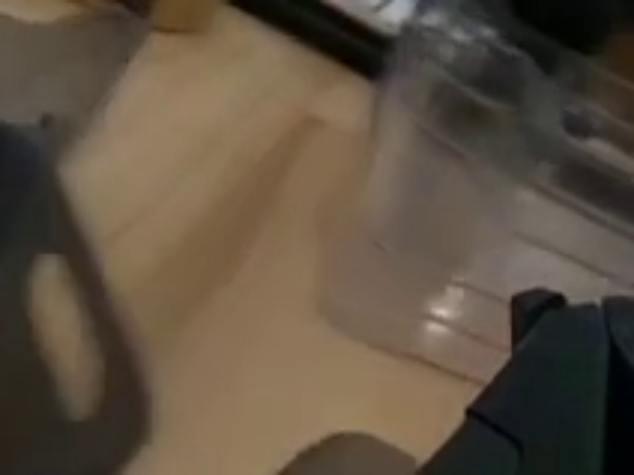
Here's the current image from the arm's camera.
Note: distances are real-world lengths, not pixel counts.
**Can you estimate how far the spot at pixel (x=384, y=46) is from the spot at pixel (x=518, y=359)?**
About 718 mm.

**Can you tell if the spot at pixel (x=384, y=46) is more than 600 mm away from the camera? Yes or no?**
Yes

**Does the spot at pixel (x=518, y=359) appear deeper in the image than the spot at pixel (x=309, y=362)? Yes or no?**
No

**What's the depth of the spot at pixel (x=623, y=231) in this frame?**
Around 416 mm.

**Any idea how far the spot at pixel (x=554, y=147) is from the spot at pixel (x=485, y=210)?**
approx 42 mm

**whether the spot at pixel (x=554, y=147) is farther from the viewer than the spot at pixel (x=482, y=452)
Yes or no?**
Yes

